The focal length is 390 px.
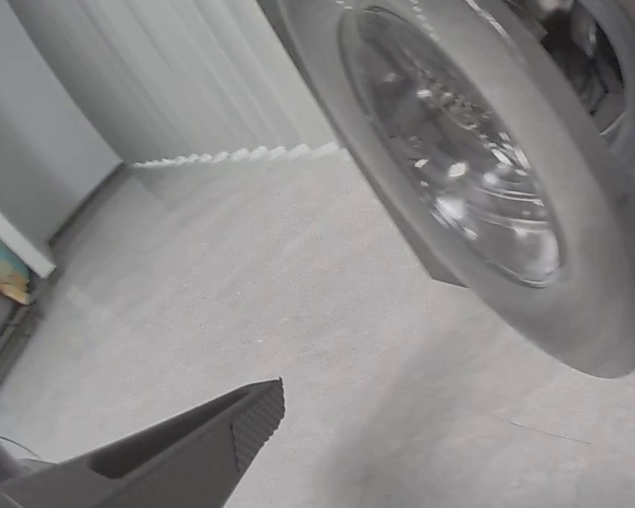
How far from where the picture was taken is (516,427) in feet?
1.84

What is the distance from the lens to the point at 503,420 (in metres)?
0.58

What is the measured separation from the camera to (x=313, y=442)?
790mm

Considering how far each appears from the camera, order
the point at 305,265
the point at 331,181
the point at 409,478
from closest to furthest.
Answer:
1. the point at 409,478
2. the point at 305,265
3. the point at 331,181

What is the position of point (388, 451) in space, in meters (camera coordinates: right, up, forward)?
(0.110, -0.366, 0.679)

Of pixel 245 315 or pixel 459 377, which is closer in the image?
pixel 459 377

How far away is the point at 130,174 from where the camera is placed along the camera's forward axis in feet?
12.72

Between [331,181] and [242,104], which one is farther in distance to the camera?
[242,104]

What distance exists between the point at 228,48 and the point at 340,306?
112.2 centimetres

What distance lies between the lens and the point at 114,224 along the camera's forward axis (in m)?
2.90

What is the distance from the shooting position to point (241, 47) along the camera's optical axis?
1.39 m

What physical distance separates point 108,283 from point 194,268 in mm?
823

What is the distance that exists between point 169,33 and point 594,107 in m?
1.82

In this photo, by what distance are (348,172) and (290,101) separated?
1.249 ft

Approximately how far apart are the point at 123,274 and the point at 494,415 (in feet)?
6.53

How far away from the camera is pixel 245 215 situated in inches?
65.44

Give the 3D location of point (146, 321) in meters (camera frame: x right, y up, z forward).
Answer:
(-0.679, -0.272, 1.564)

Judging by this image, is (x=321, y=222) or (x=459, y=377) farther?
(x=321, y=222)

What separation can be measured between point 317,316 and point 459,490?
1.821 ft

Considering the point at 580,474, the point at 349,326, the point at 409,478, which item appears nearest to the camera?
the point at 580,474

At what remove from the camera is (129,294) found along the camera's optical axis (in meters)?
1.84

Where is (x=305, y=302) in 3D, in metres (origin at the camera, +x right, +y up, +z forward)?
(-0.035, -0.130, 1.082)

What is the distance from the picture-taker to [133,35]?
6.136ft
